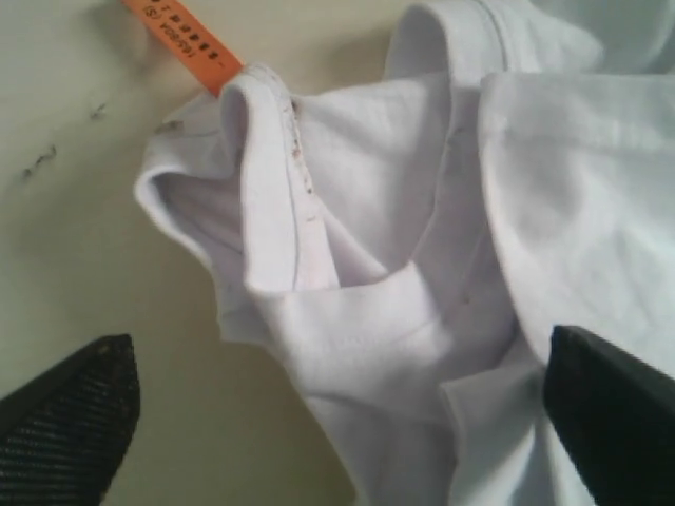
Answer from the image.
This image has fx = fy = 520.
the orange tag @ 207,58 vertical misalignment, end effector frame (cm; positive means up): 6.5
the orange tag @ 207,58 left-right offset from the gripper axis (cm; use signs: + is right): -4.2
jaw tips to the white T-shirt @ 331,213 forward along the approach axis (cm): 4.9
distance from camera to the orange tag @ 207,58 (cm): 16.6
